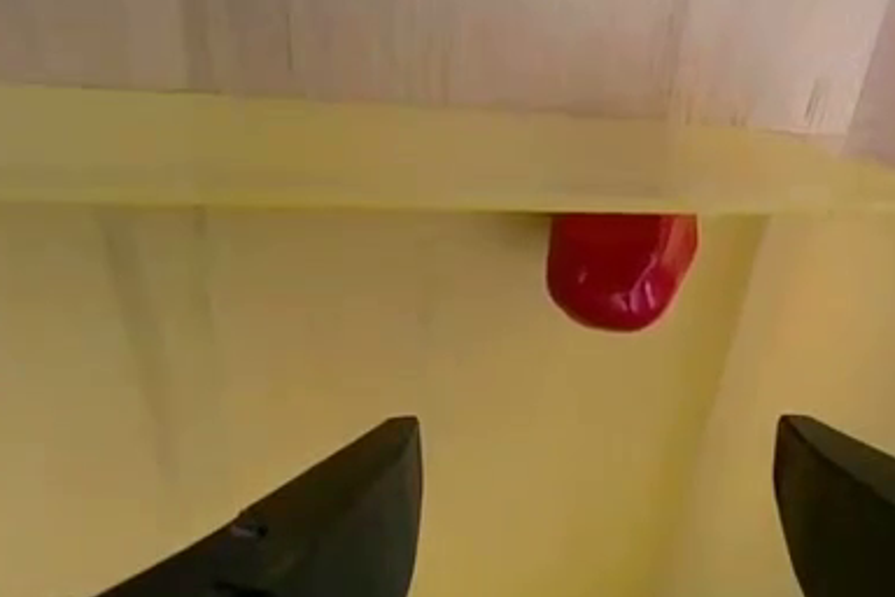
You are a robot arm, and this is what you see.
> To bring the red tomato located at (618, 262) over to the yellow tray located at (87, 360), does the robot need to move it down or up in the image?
down
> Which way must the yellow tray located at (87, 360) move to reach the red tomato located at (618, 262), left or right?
right
